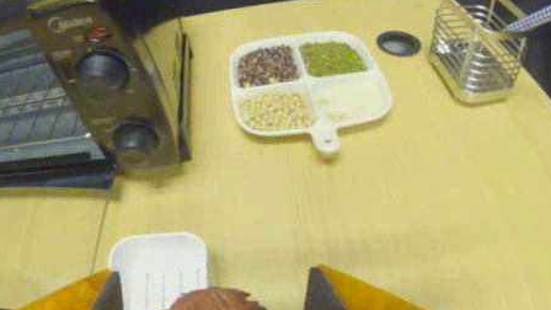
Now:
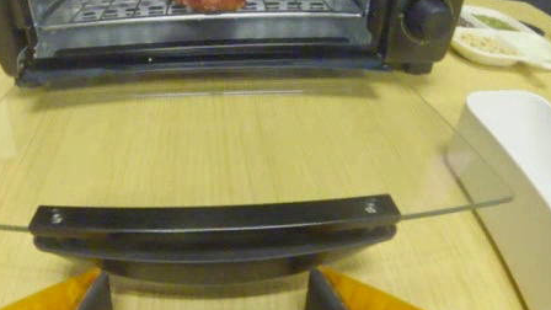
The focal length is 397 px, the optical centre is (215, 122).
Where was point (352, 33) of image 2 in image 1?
[92, 151]
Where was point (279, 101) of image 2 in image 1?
[54, 202]
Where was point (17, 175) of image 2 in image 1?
out of view
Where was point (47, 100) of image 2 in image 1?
out of view
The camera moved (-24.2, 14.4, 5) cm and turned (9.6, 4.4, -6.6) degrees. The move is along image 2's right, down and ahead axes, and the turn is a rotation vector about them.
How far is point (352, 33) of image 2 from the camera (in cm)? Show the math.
Match in image 1: (92, 151)
Lens distortion: too large to triangulate
Depth ≈ 27.4 cm
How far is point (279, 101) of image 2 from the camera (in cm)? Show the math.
Match in image 1: (54, 202)
Lens distortion: too large to triangulate
Depth ≈ 27.7 cm
